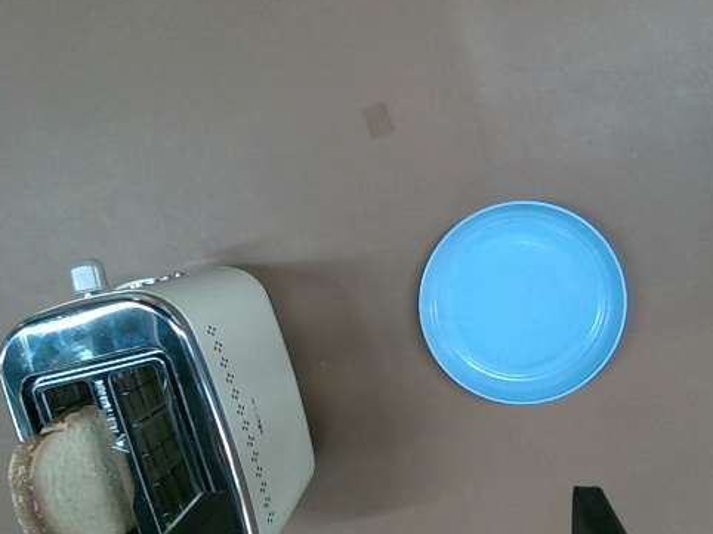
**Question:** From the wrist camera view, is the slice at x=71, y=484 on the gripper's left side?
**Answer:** Yes

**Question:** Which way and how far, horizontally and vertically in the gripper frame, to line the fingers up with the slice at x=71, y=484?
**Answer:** It's 25 cm left and 10 cm down.

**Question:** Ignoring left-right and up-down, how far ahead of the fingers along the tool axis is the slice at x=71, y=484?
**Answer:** 23 cm in the pointing direction.

